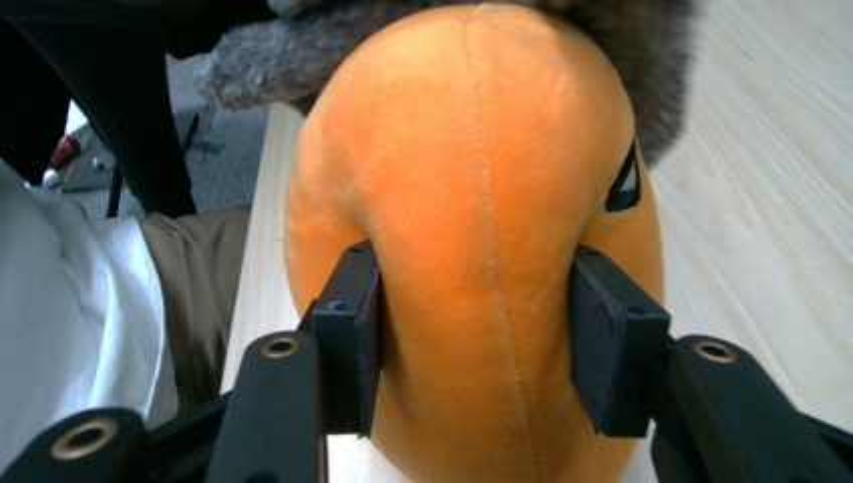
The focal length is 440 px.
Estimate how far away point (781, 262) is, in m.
0.209
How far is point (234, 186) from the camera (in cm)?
118.9
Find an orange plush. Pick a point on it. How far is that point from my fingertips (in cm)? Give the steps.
Where the fingertips would meet: at (461, 267), depth ≈ 11.2 cm
Orange plush: at (465, 141), depth ≈ 7.7 cm
Ahead = object depth - fingertip depth = 7.7 - 11.2 = -3.5 cm
Right of the fingertips ≈ -0.2 cm
Down from the fingertips ≈ -2.4 cm
Straight-line distance = sqrt(ahead^2 + right^2 + down^2) = sqrt((-3.5)^2 + (-0.2)^2 + (-2.4)^2) = 4.2 cm
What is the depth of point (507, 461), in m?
0.085
